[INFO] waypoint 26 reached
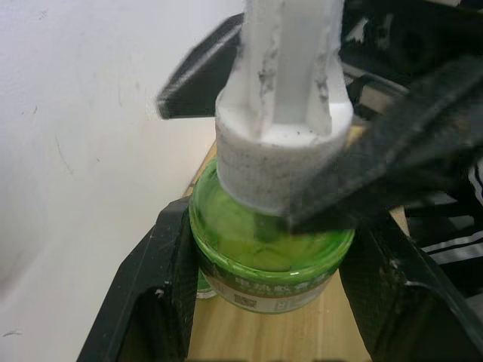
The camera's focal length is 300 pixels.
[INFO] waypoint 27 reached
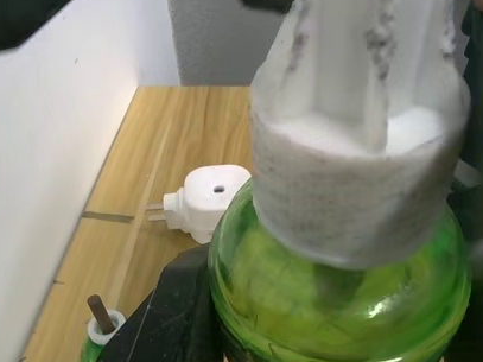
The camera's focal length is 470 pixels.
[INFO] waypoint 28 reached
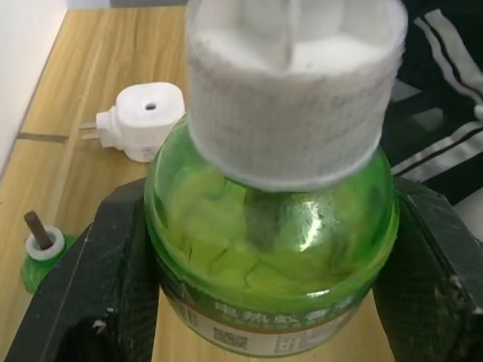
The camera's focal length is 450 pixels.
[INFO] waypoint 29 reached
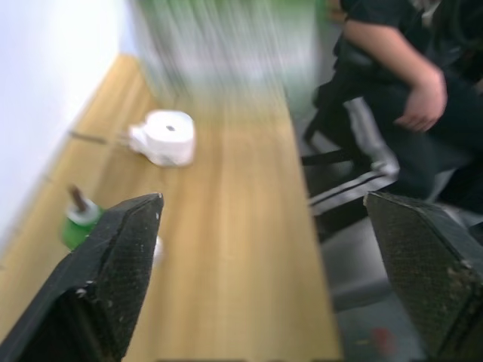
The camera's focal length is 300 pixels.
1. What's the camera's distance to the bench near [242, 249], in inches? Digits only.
11.8
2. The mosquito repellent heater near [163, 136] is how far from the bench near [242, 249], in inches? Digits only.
6.1
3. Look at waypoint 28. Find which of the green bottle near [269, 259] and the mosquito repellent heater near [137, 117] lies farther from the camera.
mosquito repellent heater
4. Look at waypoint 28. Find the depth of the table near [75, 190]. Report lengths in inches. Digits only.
14.0
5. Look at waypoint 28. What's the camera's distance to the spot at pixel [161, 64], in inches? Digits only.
18.0
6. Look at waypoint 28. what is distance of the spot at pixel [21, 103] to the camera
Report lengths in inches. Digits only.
16.3
